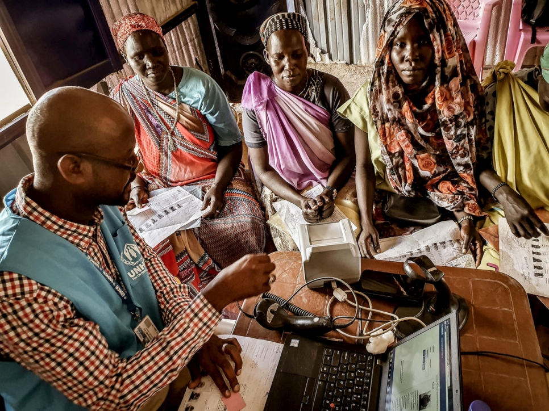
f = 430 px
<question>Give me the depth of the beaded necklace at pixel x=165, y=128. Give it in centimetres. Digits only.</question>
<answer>148.3</answer>
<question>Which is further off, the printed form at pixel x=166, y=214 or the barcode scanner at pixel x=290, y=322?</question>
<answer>printed form</answer>
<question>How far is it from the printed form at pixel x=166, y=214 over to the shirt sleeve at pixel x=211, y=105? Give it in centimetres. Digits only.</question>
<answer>40.7</answer>
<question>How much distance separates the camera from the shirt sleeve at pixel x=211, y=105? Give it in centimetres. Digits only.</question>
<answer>148.2</answer>
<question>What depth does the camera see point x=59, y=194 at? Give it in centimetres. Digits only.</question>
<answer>75.7</answer>
